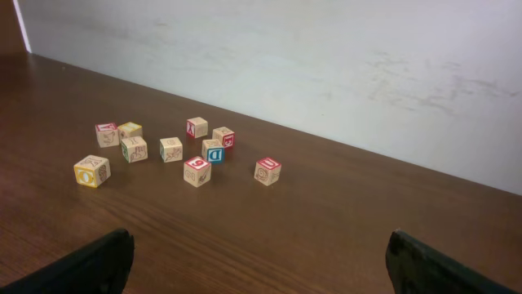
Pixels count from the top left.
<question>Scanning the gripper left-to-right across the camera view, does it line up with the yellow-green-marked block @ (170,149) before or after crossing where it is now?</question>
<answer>Before.</answer>
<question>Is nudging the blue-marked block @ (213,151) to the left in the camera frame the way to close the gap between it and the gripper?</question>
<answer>No.</answer>
